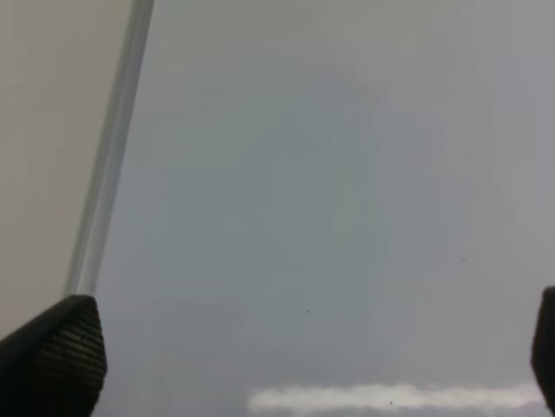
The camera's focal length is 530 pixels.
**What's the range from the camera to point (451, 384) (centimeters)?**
34.5 cm

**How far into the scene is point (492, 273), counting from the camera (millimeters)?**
391 mm

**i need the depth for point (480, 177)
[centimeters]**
42.7 cm

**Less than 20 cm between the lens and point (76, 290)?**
No

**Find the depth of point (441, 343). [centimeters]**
36.2 cm

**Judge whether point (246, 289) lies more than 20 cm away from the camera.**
Yes

